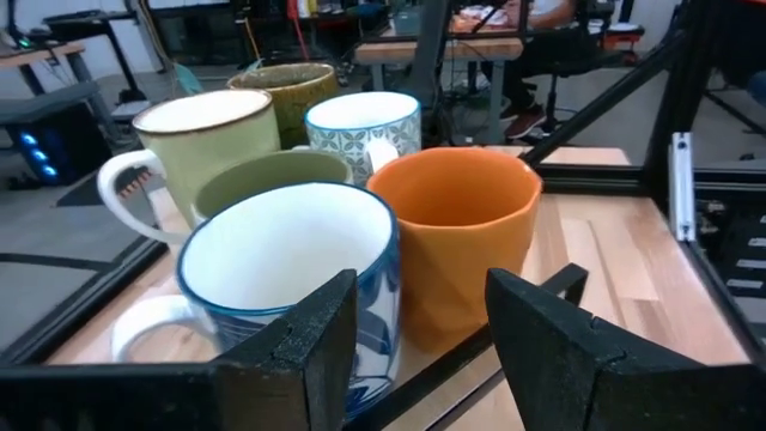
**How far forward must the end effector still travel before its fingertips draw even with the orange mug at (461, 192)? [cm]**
13.4 cm

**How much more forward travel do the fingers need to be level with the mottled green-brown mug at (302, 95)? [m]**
0.250 m

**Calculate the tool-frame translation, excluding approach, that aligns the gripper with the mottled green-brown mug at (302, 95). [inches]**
Left: 3.3 in and up: 1.6 in

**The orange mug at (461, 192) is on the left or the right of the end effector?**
Right

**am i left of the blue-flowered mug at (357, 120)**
No

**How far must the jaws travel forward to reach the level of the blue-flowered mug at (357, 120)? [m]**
0.180 m

